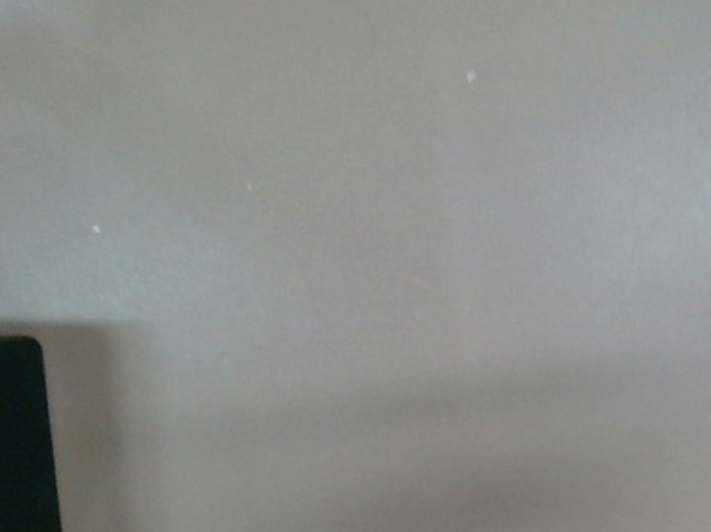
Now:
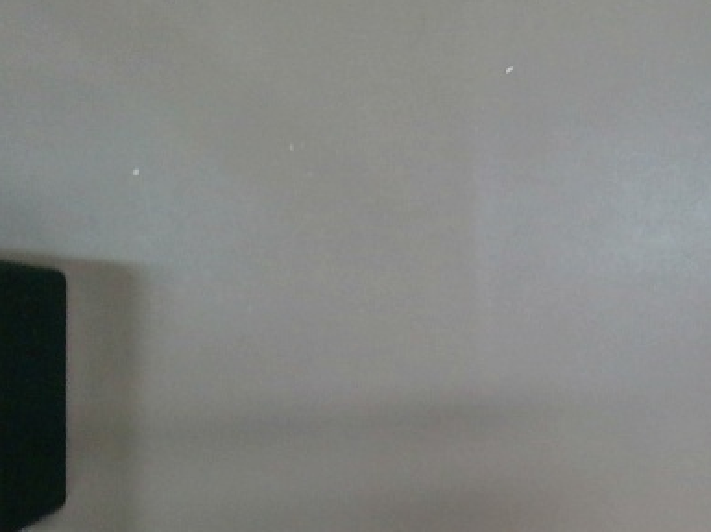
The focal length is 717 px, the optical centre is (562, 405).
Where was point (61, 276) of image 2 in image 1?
[35, 343]
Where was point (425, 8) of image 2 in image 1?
[374, 19]
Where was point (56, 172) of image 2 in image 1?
[19, 236]
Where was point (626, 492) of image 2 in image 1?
[641, 524]
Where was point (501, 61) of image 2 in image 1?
[461, 68]
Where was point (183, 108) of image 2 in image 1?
[137, 155]
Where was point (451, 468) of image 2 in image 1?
[451, 510]
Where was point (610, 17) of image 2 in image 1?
[576, 4]
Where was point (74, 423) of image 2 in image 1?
[67, 490]
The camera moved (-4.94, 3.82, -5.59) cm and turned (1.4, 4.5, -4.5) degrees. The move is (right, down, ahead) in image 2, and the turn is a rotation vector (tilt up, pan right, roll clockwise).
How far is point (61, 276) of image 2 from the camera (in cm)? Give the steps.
Match in image 1: (35, 343)
Lens distortion: too large to triangulate
Estimated depth ~ 62.6 cm
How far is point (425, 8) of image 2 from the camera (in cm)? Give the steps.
Match in image 1: (374, 19)
Lens distortion: small
With the camera's turn undone = (374, 19) rotated by (-1.4, -4.5, 4.5) degrees = (346, 17)
Disparity in x = 346 - 425 = -79 px
Pixels from centre = 346 - 562 = -216 px
Depth = (focal length * move right - pixels from centre * move ahead) / disparity = (717 * (-4.94) - (-216) * (-5.59)) / (-79) = (-3541.98 - 1207.44) / (-79) = -4749.42 / (-79) = 60.1 cm
